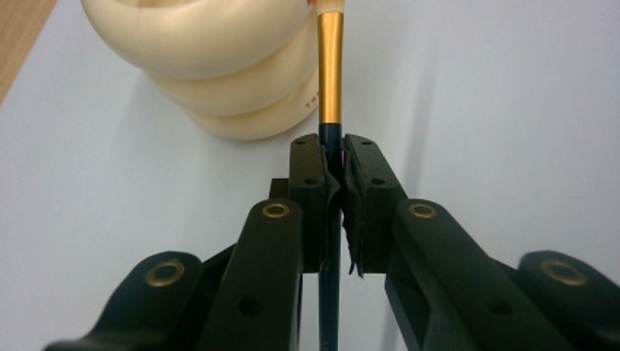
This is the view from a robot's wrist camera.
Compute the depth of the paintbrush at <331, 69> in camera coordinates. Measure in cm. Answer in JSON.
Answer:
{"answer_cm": 10}
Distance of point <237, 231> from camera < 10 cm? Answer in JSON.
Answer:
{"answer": false}
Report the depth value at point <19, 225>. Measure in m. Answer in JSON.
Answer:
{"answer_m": 0.21}
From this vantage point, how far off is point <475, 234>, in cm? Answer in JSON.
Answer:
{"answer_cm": 17}
